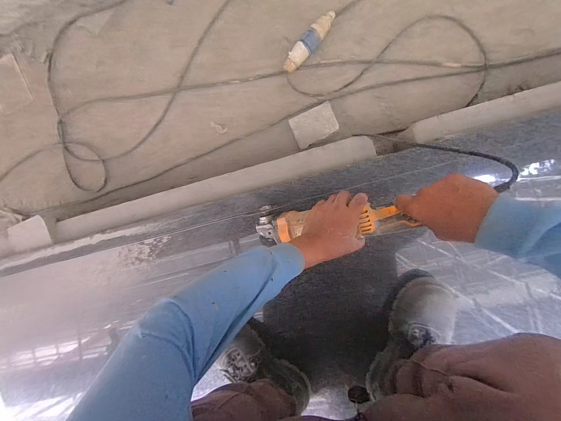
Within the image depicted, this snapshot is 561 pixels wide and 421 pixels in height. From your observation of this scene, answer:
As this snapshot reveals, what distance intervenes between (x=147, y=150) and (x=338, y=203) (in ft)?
2.405

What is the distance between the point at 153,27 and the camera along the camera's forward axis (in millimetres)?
782

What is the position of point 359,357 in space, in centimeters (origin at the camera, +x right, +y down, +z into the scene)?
(17.9, 33.4, 53.5)

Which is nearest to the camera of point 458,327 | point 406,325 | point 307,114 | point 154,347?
point 154,347

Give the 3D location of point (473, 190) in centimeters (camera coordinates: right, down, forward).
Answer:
(23.9, -2.5, 29.3)

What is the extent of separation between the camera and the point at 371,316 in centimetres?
54.5

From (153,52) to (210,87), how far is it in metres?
0.240

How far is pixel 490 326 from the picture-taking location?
1.687 ft

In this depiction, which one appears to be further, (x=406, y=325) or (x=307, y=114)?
(x=307, y=114)

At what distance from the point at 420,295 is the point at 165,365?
1.542 ft

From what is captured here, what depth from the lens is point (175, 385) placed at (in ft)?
0.634

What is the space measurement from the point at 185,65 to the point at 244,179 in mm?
468

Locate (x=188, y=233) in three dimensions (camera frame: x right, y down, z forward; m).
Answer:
(-0.236, 0.058, 0.605)

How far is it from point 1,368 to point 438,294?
3.988ft

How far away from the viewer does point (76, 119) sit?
32.23 inches

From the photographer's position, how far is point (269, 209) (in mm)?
515

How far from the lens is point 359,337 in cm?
54.1

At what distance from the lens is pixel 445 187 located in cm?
31.4

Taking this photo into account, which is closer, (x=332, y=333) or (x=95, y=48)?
(x=332, y=333)

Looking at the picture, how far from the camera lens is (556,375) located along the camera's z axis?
162 millimetres

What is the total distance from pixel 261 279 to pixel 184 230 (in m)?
0.381

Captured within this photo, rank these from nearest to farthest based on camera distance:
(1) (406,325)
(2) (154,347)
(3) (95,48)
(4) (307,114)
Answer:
1. (2) (154,347)
2. (1) (406,325)
3. (4) (307,114)
4. (3) (95,48)
